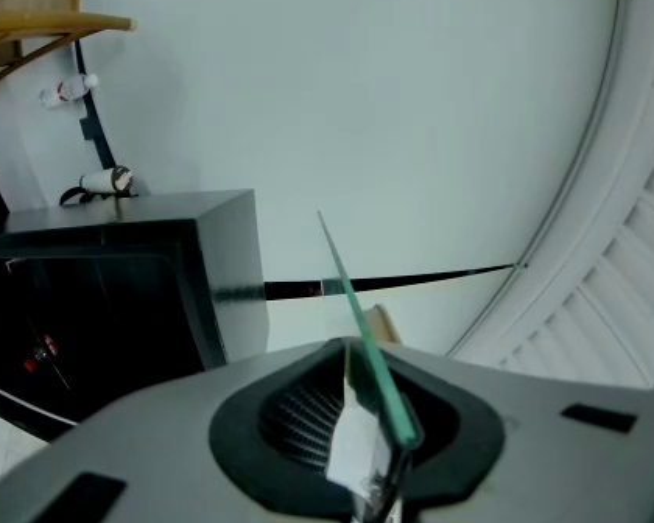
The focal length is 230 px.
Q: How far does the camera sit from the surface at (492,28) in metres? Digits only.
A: 0.422
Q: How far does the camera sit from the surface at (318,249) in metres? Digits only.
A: 1.022
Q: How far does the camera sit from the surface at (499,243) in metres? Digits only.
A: 1.171
